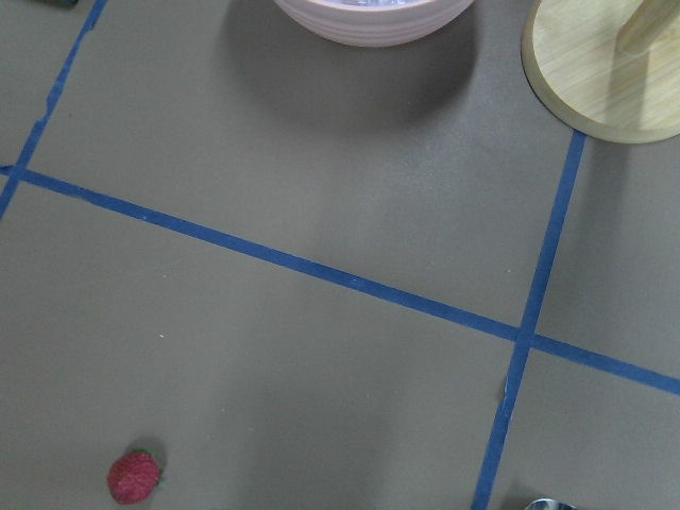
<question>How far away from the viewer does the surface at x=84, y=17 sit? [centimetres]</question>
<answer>Roughly 40.5 cm.</answer>
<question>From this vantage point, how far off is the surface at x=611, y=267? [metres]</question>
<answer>Roughly 0.343 m.</answer>
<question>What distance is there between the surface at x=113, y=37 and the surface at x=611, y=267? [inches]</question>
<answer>Roughly 16.6 in.</answer>
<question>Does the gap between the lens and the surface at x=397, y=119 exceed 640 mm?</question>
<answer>Nope.</answer>
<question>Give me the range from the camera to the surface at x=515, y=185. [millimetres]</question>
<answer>Roughly 358 mm.</answer>
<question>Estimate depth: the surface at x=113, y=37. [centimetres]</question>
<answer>Roughly 40.0 cm.</answer>
